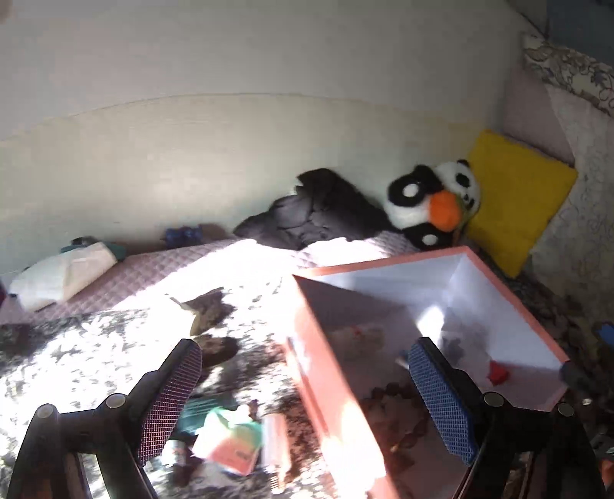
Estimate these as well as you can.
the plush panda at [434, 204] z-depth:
574 mm
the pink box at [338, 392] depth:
229 mm
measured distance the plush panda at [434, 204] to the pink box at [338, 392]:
502 mm
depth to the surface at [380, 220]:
680 mm
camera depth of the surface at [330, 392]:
245 mm
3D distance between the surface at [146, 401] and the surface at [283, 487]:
271 mm
